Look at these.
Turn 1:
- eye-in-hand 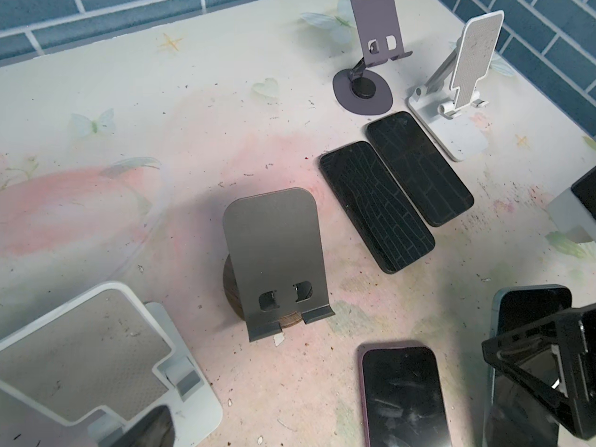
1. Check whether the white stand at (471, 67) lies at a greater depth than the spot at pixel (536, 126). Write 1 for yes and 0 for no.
0
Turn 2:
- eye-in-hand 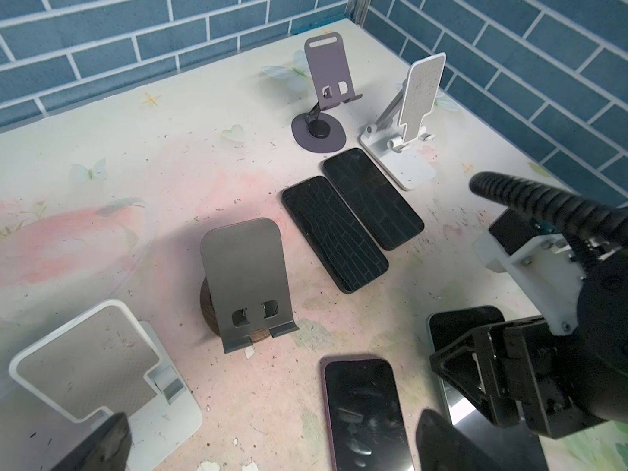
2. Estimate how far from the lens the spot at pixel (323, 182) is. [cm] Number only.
39.5
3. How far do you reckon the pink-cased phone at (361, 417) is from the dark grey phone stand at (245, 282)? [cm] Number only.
15.8
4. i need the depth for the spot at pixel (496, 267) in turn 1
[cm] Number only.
32.8
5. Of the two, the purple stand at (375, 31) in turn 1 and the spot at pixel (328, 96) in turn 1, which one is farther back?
spot at pixel (328, 96) in turn 1
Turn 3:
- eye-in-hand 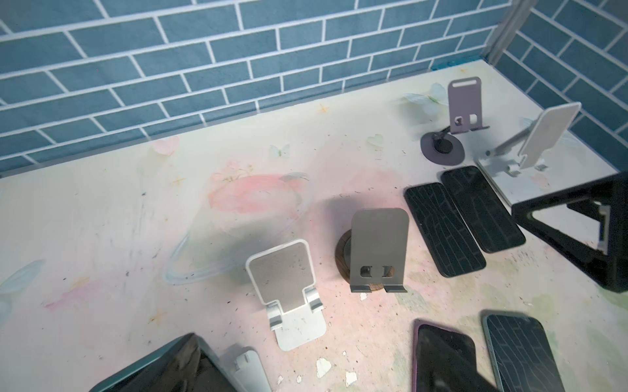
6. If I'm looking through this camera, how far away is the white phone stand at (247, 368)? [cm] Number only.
26.6
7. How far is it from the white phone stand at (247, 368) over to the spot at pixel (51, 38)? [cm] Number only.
50.4
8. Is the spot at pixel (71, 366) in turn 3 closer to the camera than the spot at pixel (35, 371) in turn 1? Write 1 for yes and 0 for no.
0
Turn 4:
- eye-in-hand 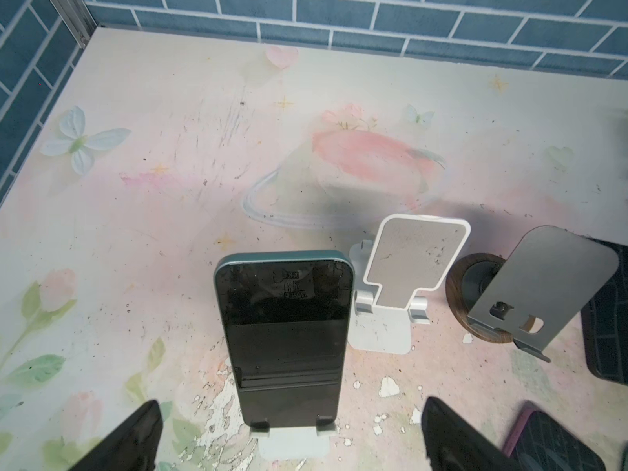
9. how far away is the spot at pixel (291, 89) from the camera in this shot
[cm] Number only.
40.1
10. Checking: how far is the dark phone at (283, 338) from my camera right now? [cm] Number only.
14.7
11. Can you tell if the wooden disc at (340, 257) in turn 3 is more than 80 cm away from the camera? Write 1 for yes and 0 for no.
0
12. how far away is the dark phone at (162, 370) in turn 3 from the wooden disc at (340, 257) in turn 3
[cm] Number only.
27.0
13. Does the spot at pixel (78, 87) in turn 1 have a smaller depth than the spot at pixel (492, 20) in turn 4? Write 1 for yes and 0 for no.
1
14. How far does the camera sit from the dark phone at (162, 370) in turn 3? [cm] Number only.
7.2
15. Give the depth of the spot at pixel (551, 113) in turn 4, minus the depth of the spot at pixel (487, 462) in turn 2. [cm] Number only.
34.9
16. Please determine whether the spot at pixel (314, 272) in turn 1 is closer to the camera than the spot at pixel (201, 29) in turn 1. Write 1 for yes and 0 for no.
1
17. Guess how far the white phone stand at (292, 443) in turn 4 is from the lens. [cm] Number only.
22.8
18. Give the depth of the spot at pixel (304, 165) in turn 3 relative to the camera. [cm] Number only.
40.9
